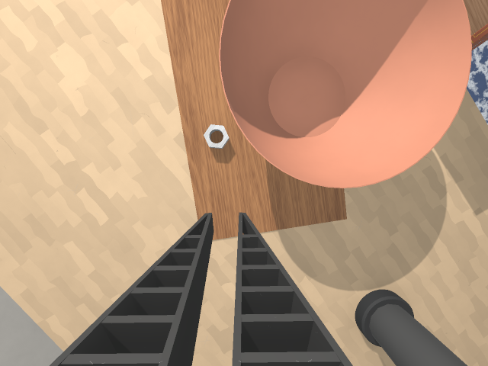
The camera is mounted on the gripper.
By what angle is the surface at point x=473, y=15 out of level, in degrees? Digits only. 0
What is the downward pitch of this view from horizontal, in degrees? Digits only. 84
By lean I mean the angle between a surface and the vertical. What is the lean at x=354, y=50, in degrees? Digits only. 37
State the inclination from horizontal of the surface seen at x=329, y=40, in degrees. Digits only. 54
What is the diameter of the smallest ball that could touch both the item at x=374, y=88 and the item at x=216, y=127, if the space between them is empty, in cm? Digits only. 5
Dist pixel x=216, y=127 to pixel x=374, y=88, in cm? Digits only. 23
